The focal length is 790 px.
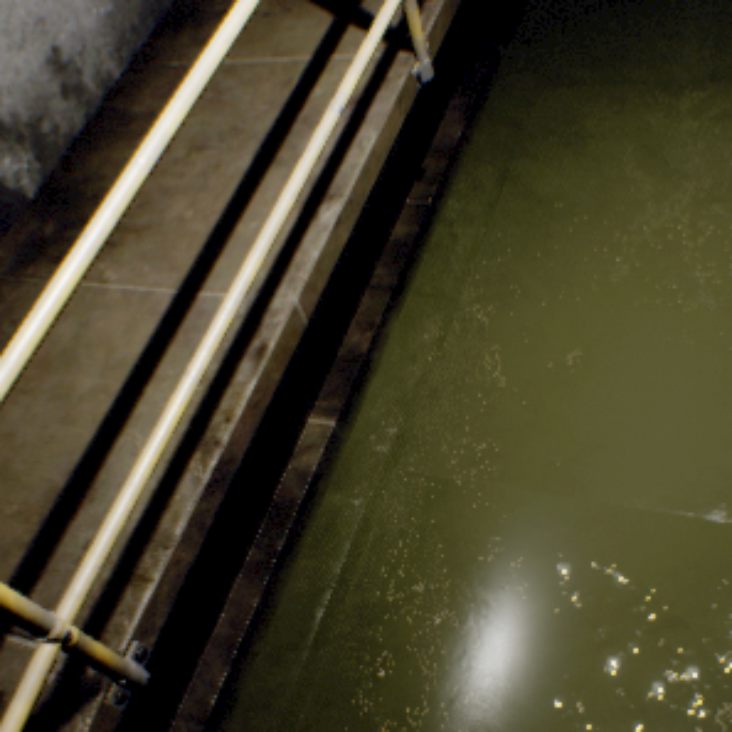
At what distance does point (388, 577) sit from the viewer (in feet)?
9.77

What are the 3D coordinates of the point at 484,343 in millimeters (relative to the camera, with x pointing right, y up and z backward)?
(538, 73, -3605)

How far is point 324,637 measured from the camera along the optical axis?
282cm

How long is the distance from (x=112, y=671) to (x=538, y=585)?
1.56 m

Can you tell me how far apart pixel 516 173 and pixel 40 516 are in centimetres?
295

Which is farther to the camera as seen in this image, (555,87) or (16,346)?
(555,87)

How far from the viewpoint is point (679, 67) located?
443cm

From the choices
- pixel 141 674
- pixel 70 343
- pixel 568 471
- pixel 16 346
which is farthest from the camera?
pixel 568 471

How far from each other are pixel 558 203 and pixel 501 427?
4.38 ft

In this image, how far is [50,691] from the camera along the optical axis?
1946 millimetres

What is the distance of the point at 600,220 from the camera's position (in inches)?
153

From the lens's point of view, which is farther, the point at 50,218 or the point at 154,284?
the point at 50,218

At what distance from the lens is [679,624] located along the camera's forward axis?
254 centimetres

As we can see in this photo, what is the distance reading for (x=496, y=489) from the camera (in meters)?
3.10

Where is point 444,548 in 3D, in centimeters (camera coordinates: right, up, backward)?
(31, -72, -299)

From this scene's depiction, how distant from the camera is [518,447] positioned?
126 inches

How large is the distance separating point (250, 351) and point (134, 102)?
66.0 inches

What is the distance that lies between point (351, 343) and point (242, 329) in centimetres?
88

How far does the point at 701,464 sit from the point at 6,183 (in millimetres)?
2881

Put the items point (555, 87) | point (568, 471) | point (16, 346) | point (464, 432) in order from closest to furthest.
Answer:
1. point (16, 346)
2. point (568, 471)
3. point (464, 432)
4. point (555, 87)

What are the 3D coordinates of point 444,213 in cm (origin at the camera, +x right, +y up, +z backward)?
(39, 70, -403)

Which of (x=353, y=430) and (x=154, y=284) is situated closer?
(x=154, y=284)

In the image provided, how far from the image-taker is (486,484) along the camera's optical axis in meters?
3.13
